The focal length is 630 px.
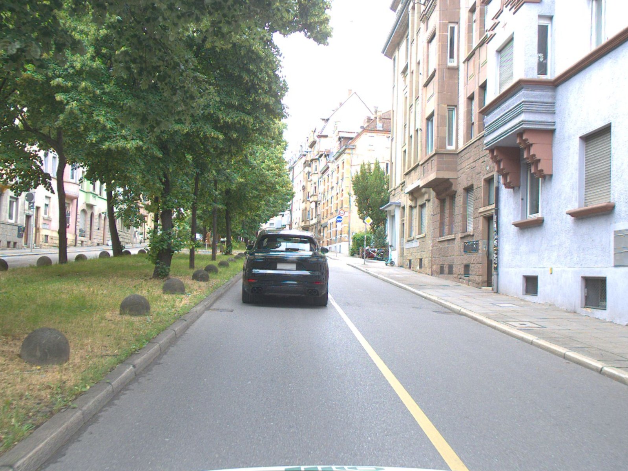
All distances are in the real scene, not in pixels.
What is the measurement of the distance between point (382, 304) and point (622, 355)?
24.6ft

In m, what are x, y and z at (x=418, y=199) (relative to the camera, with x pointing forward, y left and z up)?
(32.87, -5.39, 1.80)

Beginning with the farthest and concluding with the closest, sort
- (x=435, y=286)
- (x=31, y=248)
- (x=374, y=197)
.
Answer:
(x=374, y=197)
(x=31, y=248)
(x=435, y=286)

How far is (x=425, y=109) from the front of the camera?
27.9 m

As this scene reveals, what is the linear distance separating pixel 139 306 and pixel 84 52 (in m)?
4.53

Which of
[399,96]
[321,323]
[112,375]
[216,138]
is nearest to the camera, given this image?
[112,375]

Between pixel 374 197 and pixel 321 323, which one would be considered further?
pixel 374 197

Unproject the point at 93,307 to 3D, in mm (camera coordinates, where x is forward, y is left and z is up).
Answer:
(10642, 3729, -1153)

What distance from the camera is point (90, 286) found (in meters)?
13.9

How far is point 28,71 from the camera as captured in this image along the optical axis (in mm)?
6576

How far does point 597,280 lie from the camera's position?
1441 centimetres

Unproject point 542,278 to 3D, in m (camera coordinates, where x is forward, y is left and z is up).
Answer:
(16.80, -6.00, -1.07)

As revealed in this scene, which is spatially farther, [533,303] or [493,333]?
[533,303]

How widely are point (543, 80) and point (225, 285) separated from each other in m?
9.98

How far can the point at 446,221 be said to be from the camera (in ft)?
87.6

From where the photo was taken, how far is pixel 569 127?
15410 millimetres

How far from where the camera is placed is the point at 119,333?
26.6 feet

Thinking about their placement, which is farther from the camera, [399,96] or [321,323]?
[399,96]

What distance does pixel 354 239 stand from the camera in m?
60.0

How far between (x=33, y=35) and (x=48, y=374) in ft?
10.3

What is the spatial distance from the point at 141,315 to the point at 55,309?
1.32 metres

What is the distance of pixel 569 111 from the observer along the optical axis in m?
15.4

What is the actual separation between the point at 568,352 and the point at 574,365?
67cm
